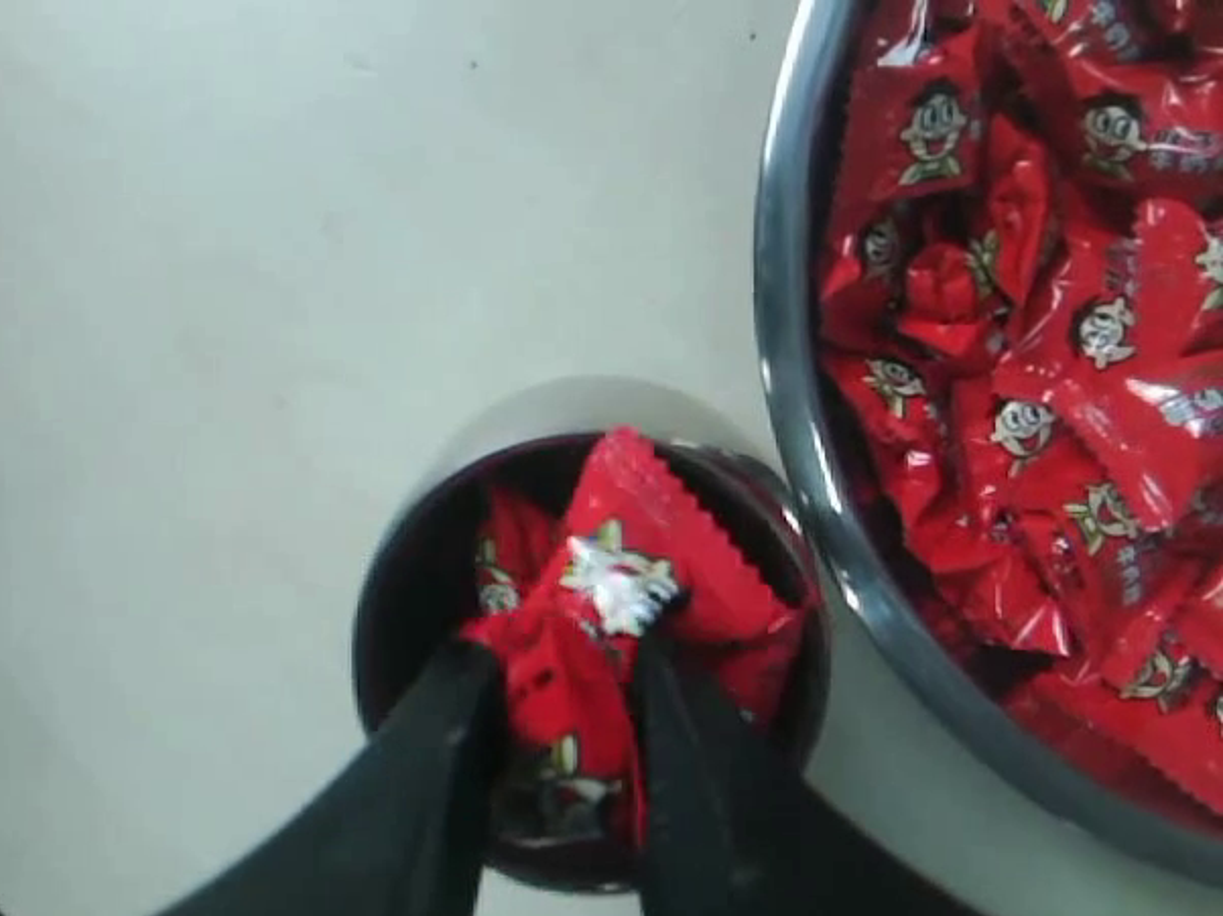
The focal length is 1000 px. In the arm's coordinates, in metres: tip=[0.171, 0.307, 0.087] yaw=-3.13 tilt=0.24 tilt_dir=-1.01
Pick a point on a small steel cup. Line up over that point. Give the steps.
Small steel cup: at (384, 608)
Spot straight below the gripper: (565, 711)
Gap right in the picture ≈ -0.029 m
Gap up in the picture ≈ 0.003 m
Picture right, in the arm's axes = (cos(yaw), sin(yaw)) = (cos(-3.13), sin(-3.13)) = (-1.000, -0.012)
Picture up, in the arm's axes = (-sin(yaw), cos(yaw)) = (0.012, -1.000)
Move = gap right × picture right + gap up × picture up = -0.029 × (-1.000, -0.012) + 0.003 × (0.012, -1.000) = (0.029, -0.003) m
Goal = tip + move = (0.171, 0.307) + (0.029, -0.003) = (0.200, 0.304) m
Length of the move = √(0.029² + (-0.003)²) = 0.029 m
Already lined up (within 0.02 m)? 0.029 ≥ 0.02, so no
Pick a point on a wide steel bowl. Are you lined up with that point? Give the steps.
Wide steel bowl: at (791, 427)
Spot straight below the gripper: (565, 711)
Gap right in the picture ≈ 0.032 m
Gap up in the picture ≈ 0.028 m
Picture right, in the arm's axes = (cos(yaw), sin(yaw)) = (cos(-3.13), sin(-3.13)) = (-1.000, -0.012)
Picture up, in the arm's axes = (-sin(yaw), cos(yaw)) = (0.012, -1.000)
Move = gap right × picture right + gap up × picture up = 0.032 × (-1.000, -0.012) + 0.028 × (0.012, -1.000) = (-0.032, -0.028) m
Goal = tip + move = (0.171, 0.307) + (-0.032, -0.028) = (0.139, 0.279) m
Length of the move = √((-0.032)² + (-0.028)²) = 0.043 m
Lined up (within 0.02 m)? 0.043 ≥ 0.02, so no
